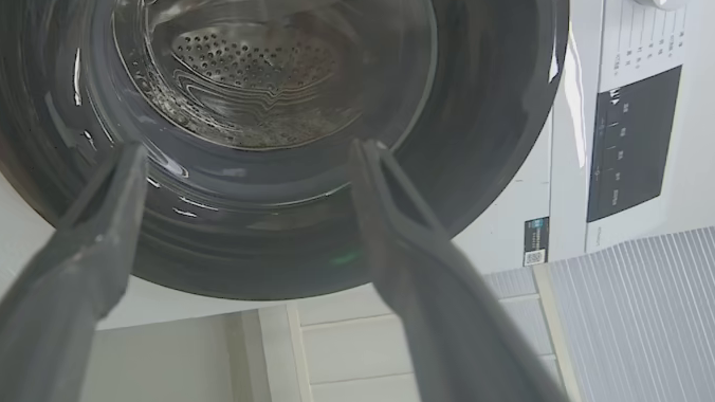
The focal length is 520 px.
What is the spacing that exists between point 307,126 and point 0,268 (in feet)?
1.28

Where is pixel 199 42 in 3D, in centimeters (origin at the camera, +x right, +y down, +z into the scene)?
(-15.1, -15.1, 47.1)

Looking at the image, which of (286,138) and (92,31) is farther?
(286,138)

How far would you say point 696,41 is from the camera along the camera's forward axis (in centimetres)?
50.8

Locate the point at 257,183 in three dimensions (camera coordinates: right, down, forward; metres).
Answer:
(-0.107, -0.018, 0.550)

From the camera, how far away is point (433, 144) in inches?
19.34

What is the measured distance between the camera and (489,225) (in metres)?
0.59

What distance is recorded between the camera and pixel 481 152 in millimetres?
482

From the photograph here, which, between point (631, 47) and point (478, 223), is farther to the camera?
point (478, 223)

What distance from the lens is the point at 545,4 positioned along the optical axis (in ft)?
1.32

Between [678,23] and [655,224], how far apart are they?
240mm

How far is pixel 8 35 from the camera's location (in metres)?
0.36

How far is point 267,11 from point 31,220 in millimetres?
339

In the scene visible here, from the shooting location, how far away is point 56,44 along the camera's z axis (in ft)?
1.28

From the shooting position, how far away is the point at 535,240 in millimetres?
611

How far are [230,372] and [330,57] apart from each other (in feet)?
4.58

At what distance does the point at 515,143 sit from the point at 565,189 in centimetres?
12.8

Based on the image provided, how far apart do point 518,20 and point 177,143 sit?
1.129 ft

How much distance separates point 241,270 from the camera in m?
0.54

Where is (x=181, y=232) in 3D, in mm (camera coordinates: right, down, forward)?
(-177, 33, 511)
